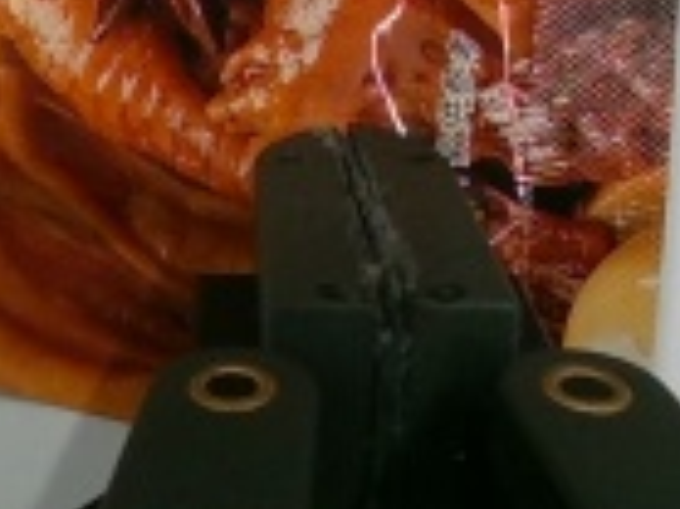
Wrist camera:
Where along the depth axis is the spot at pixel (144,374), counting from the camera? It's roughly 107mm from the lens.
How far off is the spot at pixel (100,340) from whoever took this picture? It's about 107mm away.
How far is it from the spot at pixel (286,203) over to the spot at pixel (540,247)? I get 32mm.
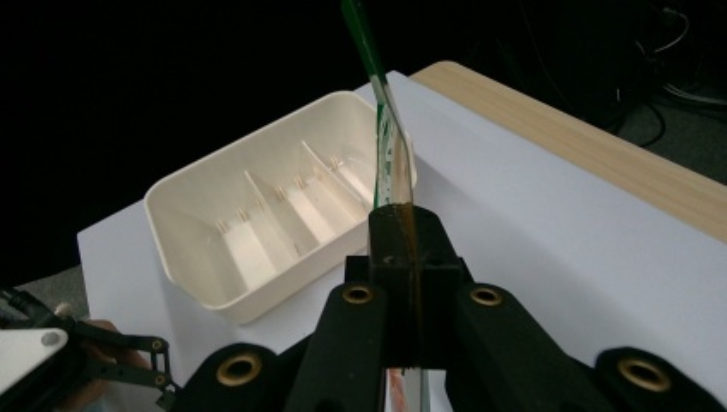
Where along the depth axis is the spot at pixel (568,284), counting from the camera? It's roughly 314mm from the lens.
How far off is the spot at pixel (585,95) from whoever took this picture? It's about 1371mm away.
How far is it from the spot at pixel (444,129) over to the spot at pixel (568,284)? I get 249mm.
